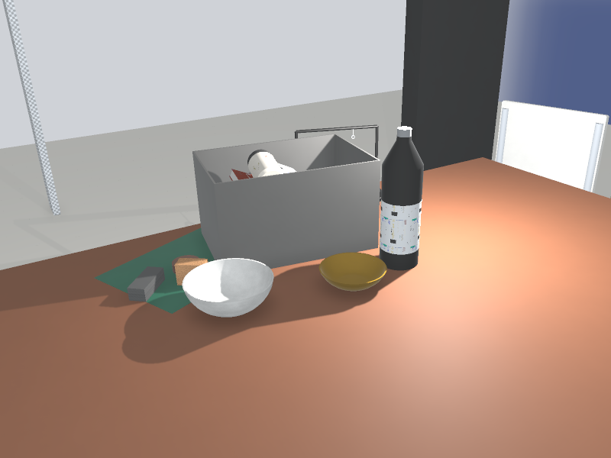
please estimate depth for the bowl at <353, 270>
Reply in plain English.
Looks like 1.24 m.
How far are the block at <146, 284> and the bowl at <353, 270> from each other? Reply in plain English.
Somewhere around 0.44 m.
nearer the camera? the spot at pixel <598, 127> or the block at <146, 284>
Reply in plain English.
The block at <146, 284>, by the look of it.
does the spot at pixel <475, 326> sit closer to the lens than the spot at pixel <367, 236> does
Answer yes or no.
Yes.
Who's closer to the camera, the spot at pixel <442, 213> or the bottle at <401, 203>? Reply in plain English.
The bottle at <401, 203> is closer.
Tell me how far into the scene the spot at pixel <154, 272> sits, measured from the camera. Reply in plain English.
It's 1.21 m away.
